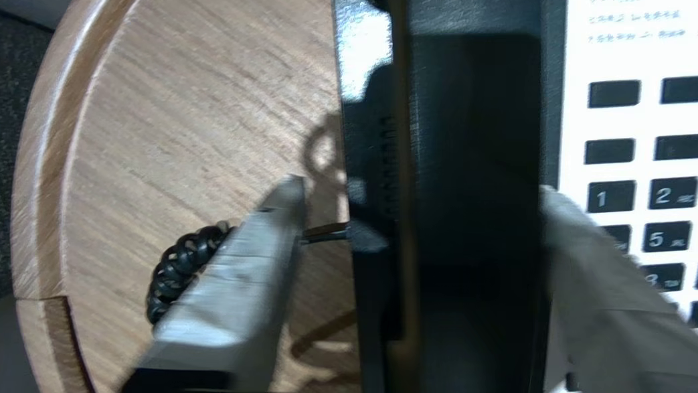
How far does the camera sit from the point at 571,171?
0.473ft

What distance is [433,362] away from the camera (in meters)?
0.099

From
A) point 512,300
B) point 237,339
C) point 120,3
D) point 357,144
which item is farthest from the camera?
point 120,3

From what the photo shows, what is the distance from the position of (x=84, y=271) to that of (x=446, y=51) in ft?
0.604

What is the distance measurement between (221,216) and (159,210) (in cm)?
2.7

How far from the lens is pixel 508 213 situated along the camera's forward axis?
11.9 cm

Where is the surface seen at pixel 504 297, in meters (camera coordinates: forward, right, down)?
(0.102, 0.038, 0.024)

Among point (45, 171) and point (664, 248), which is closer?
point (664, 248)

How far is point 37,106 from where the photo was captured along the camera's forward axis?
19.0 centimetres

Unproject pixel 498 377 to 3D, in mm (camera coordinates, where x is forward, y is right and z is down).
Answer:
(99, 36, 43)

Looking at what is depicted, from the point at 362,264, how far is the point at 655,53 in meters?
0.117

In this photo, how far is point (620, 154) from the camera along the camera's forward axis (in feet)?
0.467

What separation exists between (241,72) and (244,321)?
5.74 inches

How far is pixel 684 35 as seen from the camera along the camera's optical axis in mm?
134

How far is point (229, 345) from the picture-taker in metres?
0.064

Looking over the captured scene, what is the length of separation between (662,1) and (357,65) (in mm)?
99

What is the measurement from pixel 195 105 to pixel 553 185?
5.85 inches

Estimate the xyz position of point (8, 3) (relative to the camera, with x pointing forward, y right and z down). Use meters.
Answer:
(0.421, -0.306, -0.174)

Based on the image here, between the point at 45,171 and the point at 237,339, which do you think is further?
the point at 45,171

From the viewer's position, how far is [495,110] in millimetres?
116

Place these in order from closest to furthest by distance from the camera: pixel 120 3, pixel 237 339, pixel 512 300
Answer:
pixel 237 339 < pixel 512 300 < pixel 120 3

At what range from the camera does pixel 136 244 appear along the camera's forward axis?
7.92 inches
